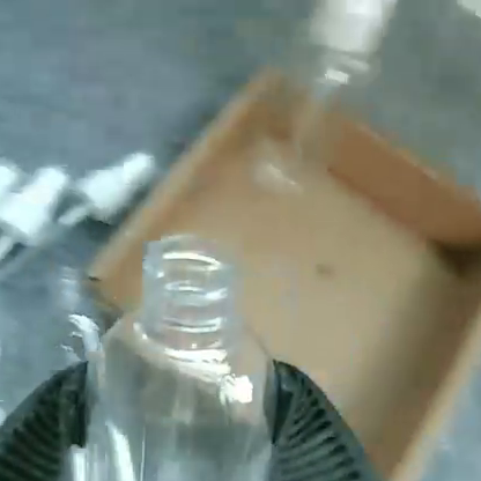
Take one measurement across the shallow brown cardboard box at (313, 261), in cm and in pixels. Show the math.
True span: about 16.0 cm
Opposite edges: (173, 169), (474, 368)
Span in the image = sqrt((474 - 173)^2 + (368 - 169)^2) = 361 px
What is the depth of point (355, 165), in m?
0.29
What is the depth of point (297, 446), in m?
0.10
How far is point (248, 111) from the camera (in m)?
0.27
